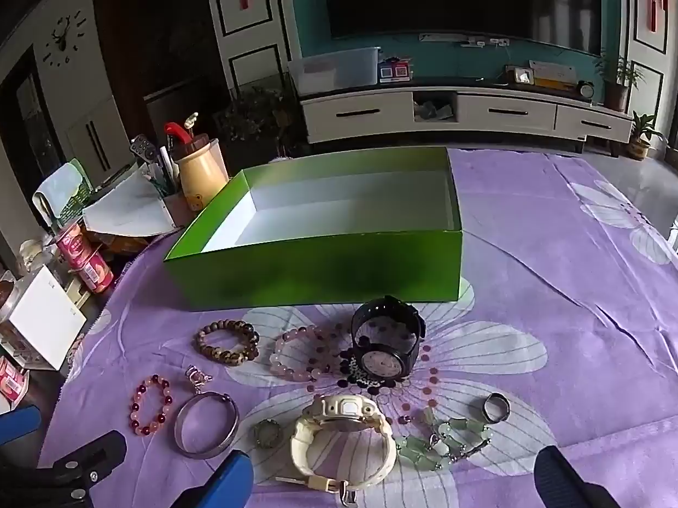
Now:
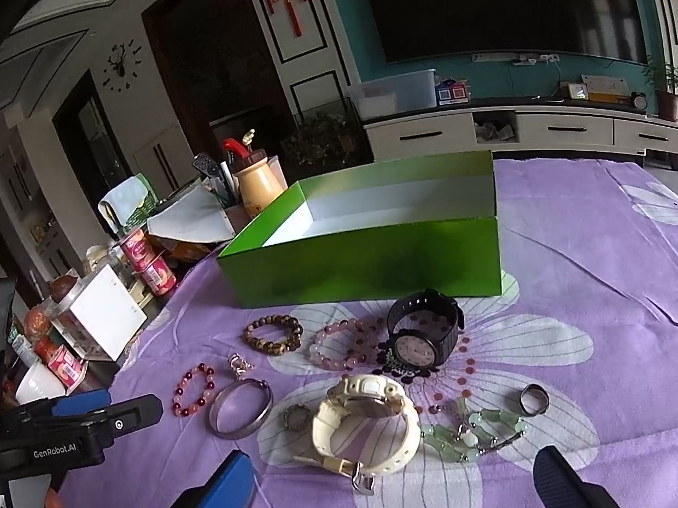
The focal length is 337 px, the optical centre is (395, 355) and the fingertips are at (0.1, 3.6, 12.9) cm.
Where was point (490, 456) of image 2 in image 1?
[461, 463]
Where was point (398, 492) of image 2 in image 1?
[380, 503]
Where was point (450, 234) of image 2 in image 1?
[412, 243]
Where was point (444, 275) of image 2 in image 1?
[400, 280]
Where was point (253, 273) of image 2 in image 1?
[201, 276]
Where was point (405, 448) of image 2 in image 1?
[387, 463]
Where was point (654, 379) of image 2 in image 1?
[604, 385]
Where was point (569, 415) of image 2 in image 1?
[529, 421]
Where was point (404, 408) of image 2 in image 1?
[383, 427]
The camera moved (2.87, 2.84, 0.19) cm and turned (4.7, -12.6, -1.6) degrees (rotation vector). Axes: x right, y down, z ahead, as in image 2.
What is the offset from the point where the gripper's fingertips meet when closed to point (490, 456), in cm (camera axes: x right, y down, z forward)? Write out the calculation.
Same point in image 1: (461, 463)
Lens distortion: small
With the camera's turn undone = (461, 463) rotated by (-4.7, 12.6, 1.6) degrees = (543, 507)
Disparity in x = 543 - 490 = 53 px
Pixels from centre = 543 - 395 = 148 px
Depth = (focal length * move right - pixels from centre * move ahead) / disparity = (337 * 2.87 - 148 * 0.19) / 53 = (967.19 - 28.12) / 53 = 939.07 / 53 = 17.7 cm
Right of the camera ≈ 5.3 cm
Down from the camera ≈ 5.7 cm
Offset = (right, down, depth) - fingertips = (5.3, 5.7, 17.7) - (0.1, 3.6, 12.9) = (5.2, 2.1, 4.8) cm
Between the fingers? no
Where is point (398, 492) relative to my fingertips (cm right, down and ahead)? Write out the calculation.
Same point in image 1: (380, 503)
Lens distortion: small
With the camera's turn undone = (380, 503) rotated by (-4.7, 12.6, 1.6) degrees = (451, 540)
Disparity in x = 451 - 398 = 53 px
Pixels from centre = 451 - 395 = 56 px
Depth = (focal length * move right - pixels from centre * move ahead) / disparity = (337 * 2.87 - 56 * 0.19) / 53 = (967.19 - 10.64) / 53 = 956.55 / 53 = 18.0 cm
Right of the camera ≈ 0.2 cm
Down from the camera ≈ 7.8 cm
Offset = (right, down, depth) - fingertips = (0.2, 7.8, 18.0) - (0.1, 3.6, 12.9) = (0.1, 4.2, 5.1) cm
Between the fingers? no
